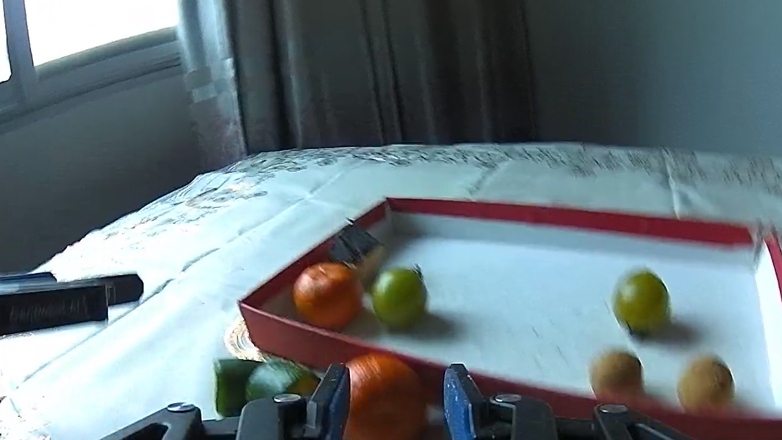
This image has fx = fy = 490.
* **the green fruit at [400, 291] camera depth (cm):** 29.1
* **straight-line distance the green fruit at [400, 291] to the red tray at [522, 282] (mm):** 91
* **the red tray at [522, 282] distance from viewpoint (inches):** 12.8
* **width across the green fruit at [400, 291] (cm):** 3.3
